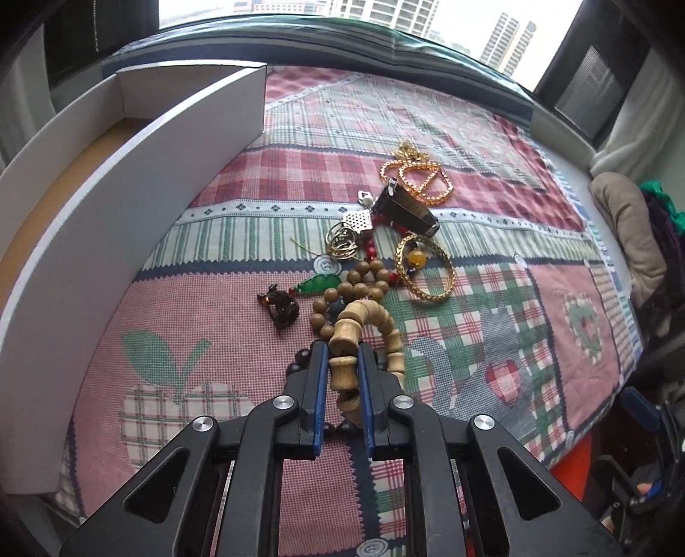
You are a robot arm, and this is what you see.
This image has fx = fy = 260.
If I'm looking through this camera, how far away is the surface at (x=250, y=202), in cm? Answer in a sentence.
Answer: The surface at (x=250, y=202) appears at a camera distance of 26 cm.
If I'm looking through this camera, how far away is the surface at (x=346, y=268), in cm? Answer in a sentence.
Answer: The surface at (x=346, y=268) appears at a camera distance of 25 cm.
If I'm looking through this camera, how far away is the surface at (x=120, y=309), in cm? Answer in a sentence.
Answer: The surface at (x=120, y=309) appears at a camera distance of 18 cm.
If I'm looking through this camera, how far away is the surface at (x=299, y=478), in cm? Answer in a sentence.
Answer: The surface at (x=299, y=478) appears at a camera distance of 15 cm.
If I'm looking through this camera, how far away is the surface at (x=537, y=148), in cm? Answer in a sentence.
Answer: The surface at (x=537, y=148) appears at a camera distance of 60 cm.
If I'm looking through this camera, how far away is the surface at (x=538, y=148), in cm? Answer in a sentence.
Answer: The surface at (x=538, y=148) appears at a camera distance of 61 cm.
